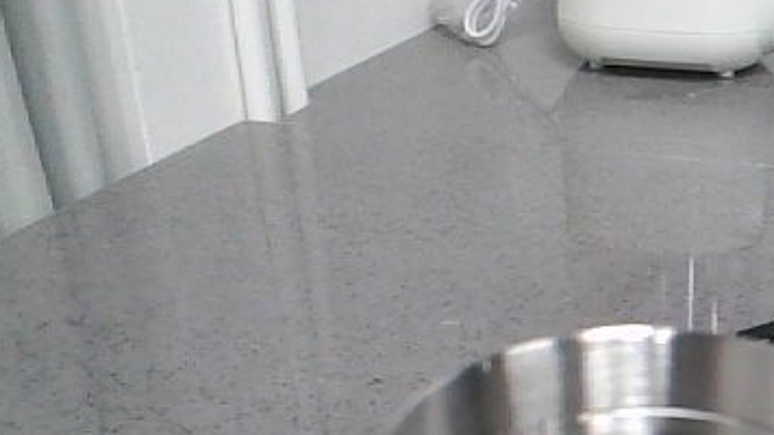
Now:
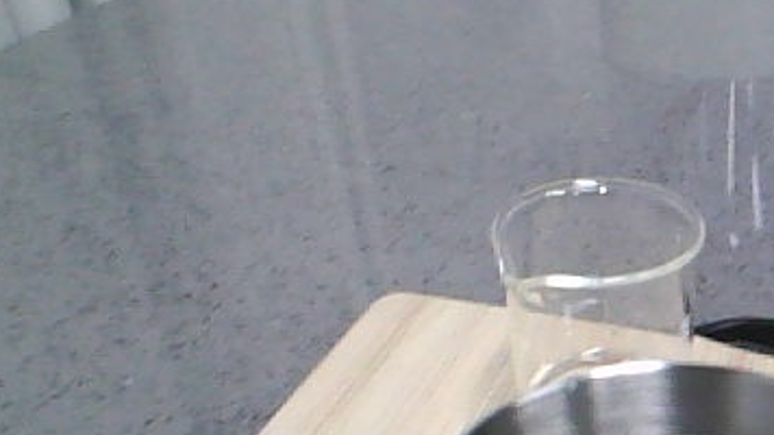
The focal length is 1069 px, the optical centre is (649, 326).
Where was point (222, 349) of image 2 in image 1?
out of view
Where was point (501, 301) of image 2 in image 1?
out of view
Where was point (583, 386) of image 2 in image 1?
moved
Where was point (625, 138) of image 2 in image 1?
hidden
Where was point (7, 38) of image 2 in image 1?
out of view
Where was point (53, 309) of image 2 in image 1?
out of view
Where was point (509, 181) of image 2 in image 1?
hidden
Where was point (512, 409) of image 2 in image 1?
moved
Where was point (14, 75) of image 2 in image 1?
out of view
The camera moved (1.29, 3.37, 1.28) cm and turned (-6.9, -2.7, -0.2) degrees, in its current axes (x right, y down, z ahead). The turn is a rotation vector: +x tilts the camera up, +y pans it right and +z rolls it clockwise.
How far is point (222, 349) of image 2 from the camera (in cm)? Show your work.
In image 1: out of view, so can't triangulate
Depth by eye ~ 34.2 cm
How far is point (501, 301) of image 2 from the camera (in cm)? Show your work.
In image 1: out of view, so can't triangulate
Depth by eye ~ 36.8 cm
